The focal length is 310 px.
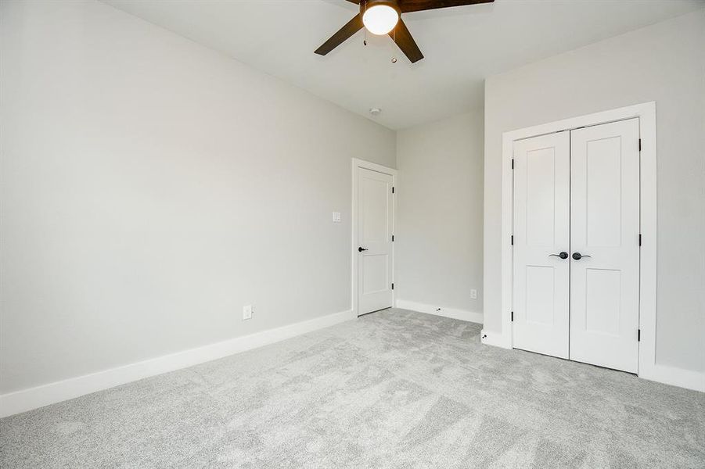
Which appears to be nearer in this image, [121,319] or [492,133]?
[121,319]

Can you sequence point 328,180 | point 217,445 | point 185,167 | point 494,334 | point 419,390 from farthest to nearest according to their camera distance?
point 328,180, point 494,334, point 185,167, point 419,390, point 217,445

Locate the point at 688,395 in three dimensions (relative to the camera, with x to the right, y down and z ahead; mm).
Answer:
(2398, 1146, 2186)

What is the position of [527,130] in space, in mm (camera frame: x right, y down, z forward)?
(1742, -1030, 3047)

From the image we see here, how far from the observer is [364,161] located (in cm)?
440

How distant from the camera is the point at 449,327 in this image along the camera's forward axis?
3.81 metres

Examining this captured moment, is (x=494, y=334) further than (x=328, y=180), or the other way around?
(x=328, y=180)

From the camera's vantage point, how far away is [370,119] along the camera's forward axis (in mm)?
4531

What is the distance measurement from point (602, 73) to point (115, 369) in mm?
4643

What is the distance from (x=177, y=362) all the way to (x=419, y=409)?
2.01m

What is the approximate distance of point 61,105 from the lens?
210 cm

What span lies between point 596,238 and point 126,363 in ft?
13.2

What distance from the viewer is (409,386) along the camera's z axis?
2.28 metres

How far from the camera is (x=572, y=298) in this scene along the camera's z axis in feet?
9.20

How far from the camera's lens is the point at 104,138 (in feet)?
7.41

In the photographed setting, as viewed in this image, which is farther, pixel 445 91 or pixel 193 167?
pixel 445 91

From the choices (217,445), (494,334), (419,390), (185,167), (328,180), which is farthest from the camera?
(328,180)

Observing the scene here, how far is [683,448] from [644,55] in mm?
2801

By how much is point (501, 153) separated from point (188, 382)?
355 cm

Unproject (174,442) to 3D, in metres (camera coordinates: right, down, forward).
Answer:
(-0.97, 1.13, 1.66)

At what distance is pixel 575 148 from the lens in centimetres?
279

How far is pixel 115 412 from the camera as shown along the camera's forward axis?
1.95 m

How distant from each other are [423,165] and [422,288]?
1.87m
